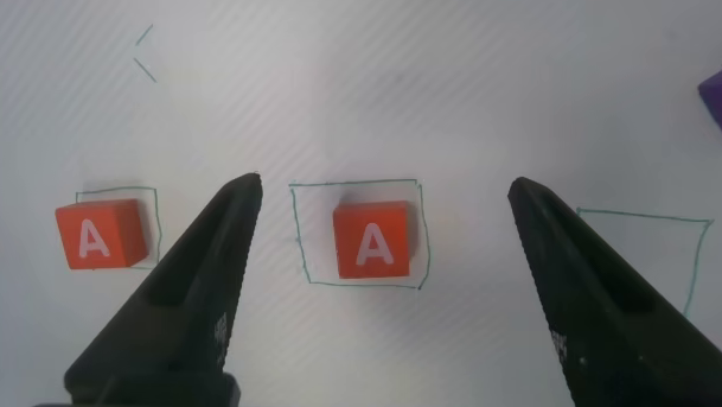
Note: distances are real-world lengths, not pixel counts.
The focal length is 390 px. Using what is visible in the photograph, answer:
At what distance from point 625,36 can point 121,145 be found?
0.706 ft

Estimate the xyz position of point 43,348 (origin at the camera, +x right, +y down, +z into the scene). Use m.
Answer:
(-0.173, 0.079, 0.204)

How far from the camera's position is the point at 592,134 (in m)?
0.155

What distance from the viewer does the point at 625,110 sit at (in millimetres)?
152

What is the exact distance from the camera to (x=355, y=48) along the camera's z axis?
0.156m

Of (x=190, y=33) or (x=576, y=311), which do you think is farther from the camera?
(x=190, y=33)

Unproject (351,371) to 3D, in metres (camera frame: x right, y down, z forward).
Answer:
(-0.005, 0.083, 0.189)

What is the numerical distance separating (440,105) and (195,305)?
0.120 metres

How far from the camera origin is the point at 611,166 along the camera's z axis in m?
0.157

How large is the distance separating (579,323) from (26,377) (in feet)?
0.903

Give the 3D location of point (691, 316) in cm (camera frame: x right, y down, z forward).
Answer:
(14.5, 4.9, 16.8)

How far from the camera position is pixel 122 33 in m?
0.163

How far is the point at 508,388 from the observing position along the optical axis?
0.183 m

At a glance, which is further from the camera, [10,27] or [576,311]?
[10,27]

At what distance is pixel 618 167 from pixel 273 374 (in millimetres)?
184

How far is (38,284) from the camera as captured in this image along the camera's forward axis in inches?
7.69

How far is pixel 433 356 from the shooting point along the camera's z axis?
183mm

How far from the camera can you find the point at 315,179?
16.9 cm

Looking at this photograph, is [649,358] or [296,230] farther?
[296,230]

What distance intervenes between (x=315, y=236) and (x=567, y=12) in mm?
135

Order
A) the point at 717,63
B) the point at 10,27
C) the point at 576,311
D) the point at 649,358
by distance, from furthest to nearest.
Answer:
the point at 10,27
the point at 717,63
the point at 576,311
the point at 649,358

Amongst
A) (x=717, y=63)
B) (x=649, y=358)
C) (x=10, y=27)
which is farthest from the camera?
(x=10, y=27)

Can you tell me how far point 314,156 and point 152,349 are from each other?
0.364 feet
